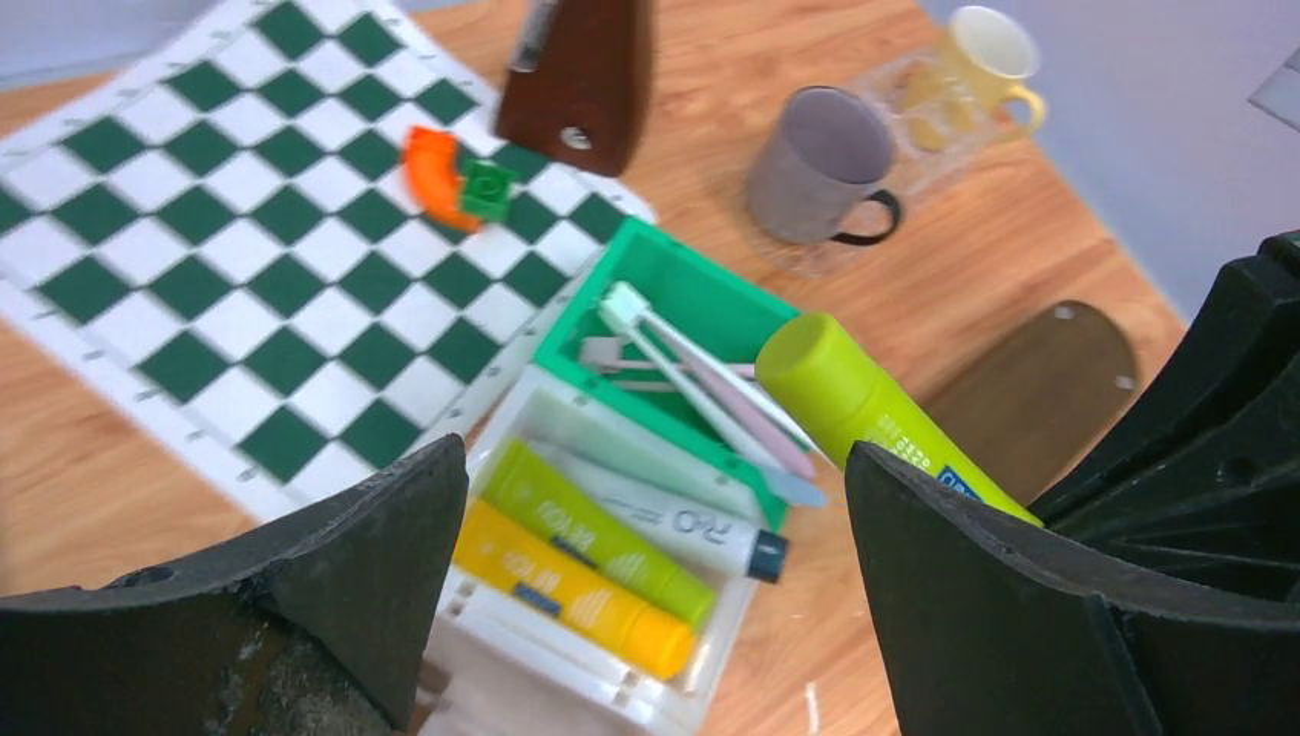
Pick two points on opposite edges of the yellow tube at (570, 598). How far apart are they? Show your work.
Real size ≈ 2.9 cm
Edges: (558, 619), (589, 567)
Size in the image = √((589 - 558)² + (619 - 567)²) = 61 px
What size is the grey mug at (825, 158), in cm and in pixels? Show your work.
Real size ≈ 11.3 cm
Edges: (822, 241), (829, 88)
Size in the image = √((829 - 822)² + (241 - 88)²) = 153 px
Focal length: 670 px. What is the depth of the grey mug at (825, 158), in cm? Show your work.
Depth = focal length × real size / size in the image = 670 × 11.3 / 153 = 49.5 cm
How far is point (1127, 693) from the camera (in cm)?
6.1
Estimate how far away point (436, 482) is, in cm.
12.7
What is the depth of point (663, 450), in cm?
36.2
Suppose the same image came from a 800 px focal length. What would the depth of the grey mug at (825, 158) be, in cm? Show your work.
Depth = focal length × real size / size in the image = 800 × 11.3 / 153 = 59.1 cm
